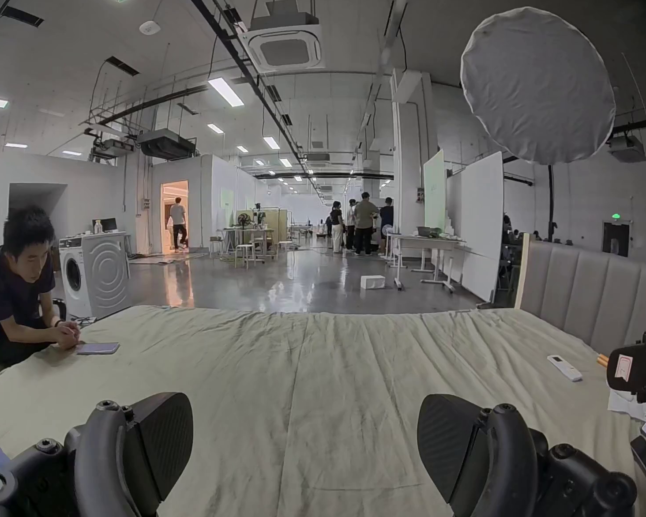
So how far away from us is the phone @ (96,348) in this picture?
1.8ft
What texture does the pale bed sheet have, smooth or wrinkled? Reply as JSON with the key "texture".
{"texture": "wrinkled"}
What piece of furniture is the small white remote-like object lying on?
On the bed
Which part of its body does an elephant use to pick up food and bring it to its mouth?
An elephant uses its trunk to pick up food.
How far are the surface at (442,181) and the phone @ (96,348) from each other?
14.6ft
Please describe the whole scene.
A bed with a pale greenish sheet fills the foreground, with two dark gripper parts at the bottom edge. A person leans over its left side near a white front-loading washing machine. Behind is a large open room with a shiny grey floor, tables, ceiling lights and a group of people standing in the distance.
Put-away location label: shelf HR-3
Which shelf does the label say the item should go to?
The label says it should go to shelf HR-3.
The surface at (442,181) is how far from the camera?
12.3ft
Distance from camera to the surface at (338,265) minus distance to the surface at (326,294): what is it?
6.6ft
